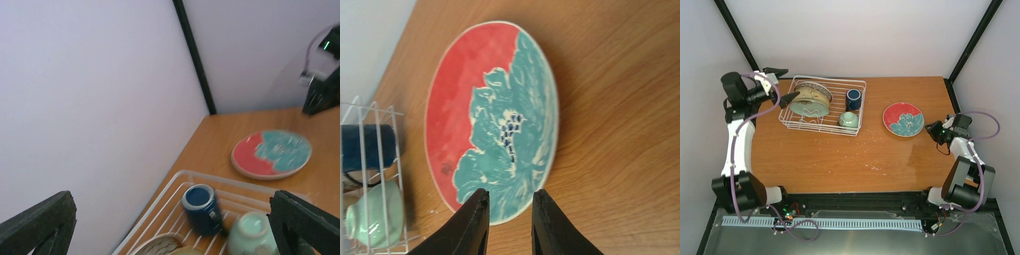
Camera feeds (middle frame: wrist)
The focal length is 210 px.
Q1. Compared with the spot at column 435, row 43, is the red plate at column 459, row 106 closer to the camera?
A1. Yep

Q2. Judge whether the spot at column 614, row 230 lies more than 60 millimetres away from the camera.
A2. Yep

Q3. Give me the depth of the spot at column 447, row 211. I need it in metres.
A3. 0.303 metres, roughly.

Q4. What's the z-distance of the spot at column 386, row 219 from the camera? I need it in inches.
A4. Looks like 13.0 inches.

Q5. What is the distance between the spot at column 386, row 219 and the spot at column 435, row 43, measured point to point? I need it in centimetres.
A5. Estimated: 29.9 centimetres.

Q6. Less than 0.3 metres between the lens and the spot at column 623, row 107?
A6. Yep

